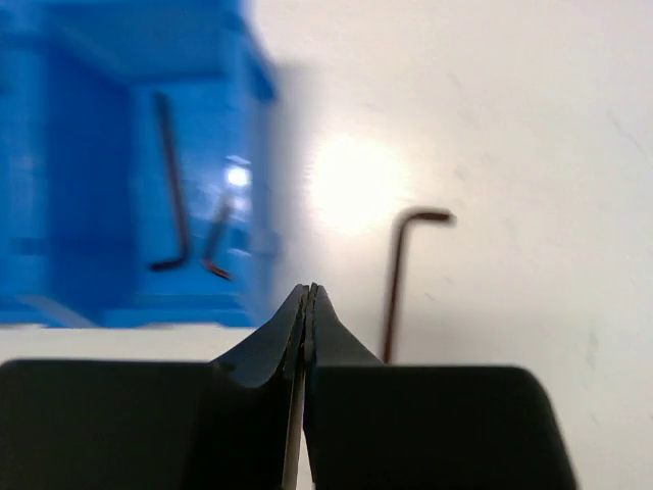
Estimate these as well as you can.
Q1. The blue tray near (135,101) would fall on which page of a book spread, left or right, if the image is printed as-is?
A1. Left.

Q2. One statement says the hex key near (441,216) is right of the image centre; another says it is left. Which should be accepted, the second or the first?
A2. The first.

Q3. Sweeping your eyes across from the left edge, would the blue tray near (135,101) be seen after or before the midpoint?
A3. Before.

